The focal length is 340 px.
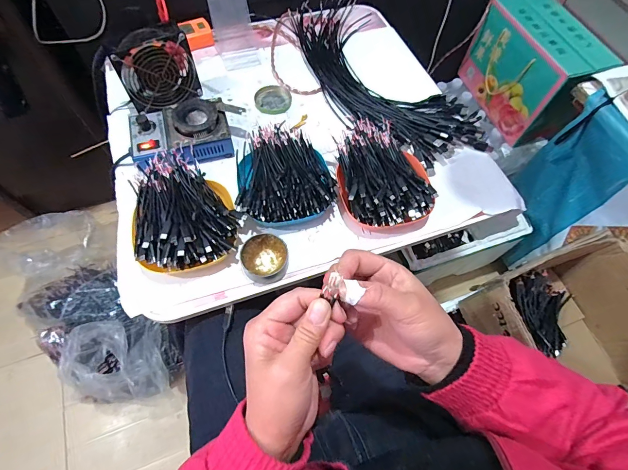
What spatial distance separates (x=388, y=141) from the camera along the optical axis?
53.0 centimetres

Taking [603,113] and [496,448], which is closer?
[496,448]

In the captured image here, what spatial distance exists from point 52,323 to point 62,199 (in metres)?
0.38

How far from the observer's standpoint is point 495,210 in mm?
534

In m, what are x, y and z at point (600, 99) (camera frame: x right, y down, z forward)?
(0.528, -0.250, 0.633)

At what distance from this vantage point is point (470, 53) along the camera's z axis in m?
1.00

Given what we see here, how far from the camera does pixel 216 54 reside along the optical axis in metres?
0.69

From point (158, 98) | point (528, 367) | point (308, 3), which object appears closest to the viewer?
point (528, 367)

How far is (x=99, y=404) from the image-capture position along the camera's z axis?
838mm

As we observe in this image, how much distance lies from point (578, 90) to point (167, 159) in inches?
29.65

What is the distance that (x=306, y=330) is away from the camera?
0.26 meters

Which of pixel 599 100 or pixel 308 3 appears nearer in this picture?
pixel 599 100

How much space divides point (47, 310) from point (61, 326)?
58mm

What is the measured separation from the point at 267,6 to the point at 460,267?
851mm

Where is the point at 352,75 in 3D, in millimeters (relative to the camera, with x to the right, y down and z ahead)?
(74, -307, 661)

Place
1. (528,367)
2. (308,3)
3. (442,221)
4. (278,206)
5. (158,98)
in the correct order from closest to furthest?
(528,367), (278,206), (442,221), (158,98), (308,3)

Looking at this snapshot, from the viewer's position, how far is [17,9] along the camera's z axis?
1.995 ft

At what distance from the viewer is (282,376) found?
23.6cm

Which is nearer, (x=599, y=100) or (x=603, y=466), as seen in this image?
(x=603, y=466)

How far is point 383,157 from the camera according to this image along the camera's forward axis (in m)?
0.51

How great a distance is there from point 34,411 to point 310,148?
0.93 m

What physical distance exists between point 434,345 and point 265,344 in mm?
134

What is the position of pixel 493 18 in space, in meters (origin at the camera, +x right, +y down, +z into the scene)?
(0.474, -0.573, 0.906)
